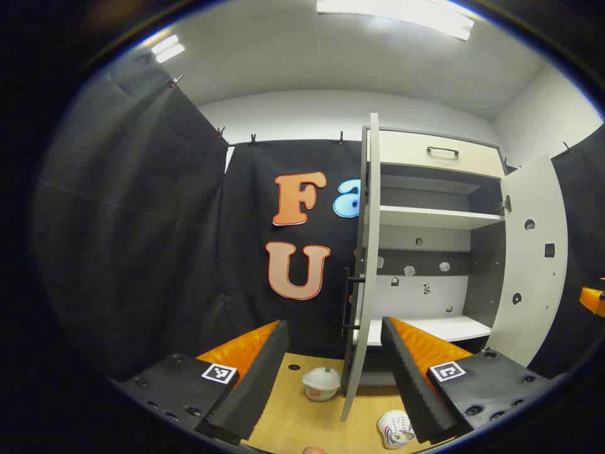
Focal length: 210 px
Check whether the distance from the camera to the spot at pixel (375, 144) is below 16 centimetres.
no
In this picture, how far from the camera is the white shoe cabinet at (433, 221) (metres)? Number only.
0.64
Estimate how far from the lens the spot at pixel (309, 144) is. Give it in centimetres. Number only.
124
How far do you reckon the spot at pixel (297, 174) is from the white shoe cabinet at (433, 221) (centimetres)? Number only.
81
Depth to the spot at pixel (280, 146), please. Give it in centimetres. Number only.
128
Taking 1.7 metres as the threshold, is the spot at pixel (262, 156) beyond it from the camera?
no
